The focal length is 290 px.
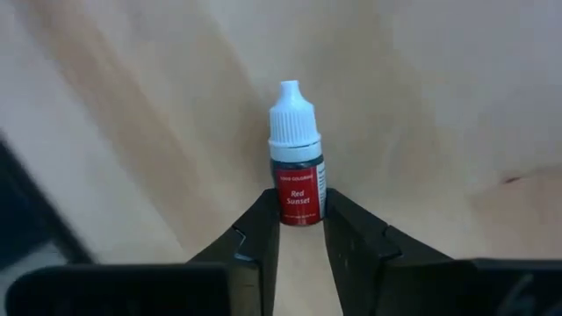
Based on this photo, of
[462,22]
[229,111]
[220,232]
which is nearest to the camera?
[462,22]

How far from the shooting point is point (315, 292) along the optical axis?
124 millimetres

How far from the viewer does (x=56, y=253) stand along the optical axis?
0.159 metres

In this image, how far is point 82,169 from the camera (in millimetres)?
139

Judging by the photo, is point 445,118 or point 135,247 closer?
point 445,118

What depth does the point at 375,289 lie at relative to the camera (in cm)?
6.4

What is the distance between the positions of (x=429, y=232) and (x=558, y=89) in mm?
55

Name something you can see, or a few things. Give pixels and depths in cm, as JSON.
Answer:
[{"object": "red bottle", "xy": [297, 172], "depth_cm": 9.0}]

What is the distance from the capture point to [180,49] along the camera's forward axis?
0.102 metres

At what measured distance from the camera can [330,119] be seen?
0.096 metres

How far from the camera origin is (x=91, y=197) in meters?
0.143

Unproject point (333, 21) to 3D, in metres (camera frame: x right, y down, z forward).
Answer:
(0.016, -0.041, 0.085)

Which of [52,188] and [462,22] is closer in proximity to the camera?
[462,22]

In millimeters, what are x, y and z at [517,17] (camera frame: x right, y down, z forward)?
(62, -36, 73)

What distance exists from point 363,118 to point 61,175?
14.8 cm

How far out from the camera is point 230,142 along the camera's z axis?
4.29 inches

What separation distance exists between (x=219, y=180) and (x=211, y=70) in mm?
43

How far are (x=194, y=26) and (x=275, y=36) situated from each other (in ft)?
0.095
